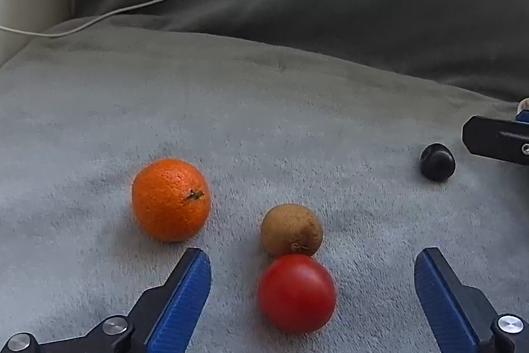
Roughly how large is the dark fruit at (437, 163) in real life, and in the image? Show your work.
Real span ~ 2.5 cm
Opposite edges: (423, 149), (450, 176)
Span in pixels = sqrt((450 - 423)**2 + (176 - 149)**2) = 38 px
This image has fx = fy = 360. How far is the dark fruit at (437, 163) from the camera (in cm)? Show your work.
Distance from the camera = focal length * real span / span in pixels = 360 * 2.5 / 38 = 23.7 cm
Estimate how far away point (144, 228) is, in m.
0.140
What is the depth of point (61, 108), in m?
0.187
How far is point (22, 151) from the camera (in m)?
0.157
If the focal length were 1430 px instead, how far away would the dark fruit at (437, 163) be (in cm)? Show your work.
Distance from the camera = focal length * real span / span in pixels = 1430 * 2.5 / 38 = 94.1 cm
